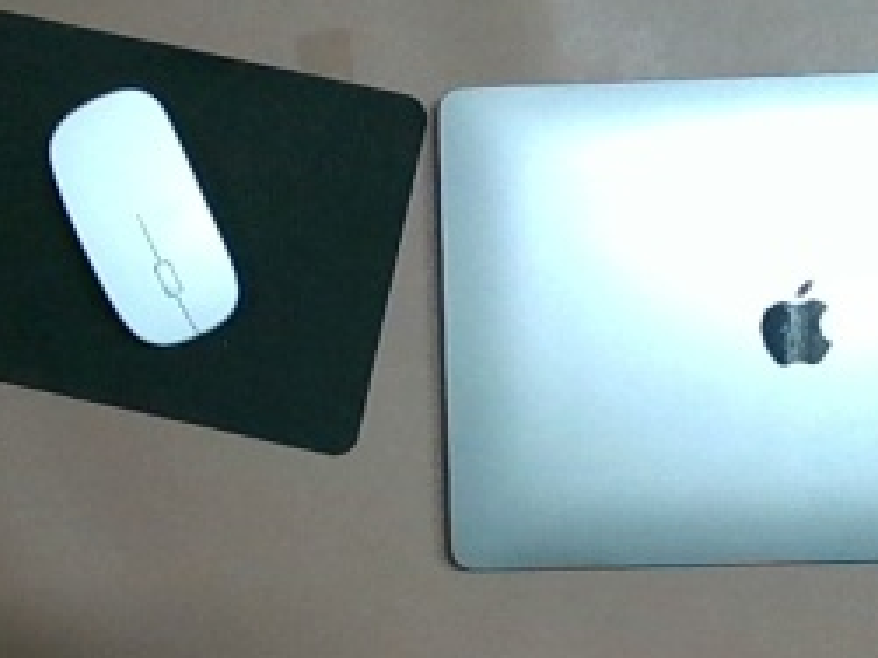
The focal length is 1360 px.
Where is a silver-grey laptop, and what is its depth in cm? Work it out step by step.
Pixel: (778, 320)
Opposite edges: (791, 78), (803, 557)
Size in the image = √((803 - 791)² + (557 - 78)²) = 479 px
Physical size ≈ 20.8 cm
Distance from the camera = focal length × physical size / size in the image = 1360 × 20.8 / 479 = 59.1 cm
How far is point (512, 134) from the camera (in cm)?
58.8
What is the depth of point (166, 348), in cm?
61.3
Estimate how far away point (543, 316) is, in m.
0.595
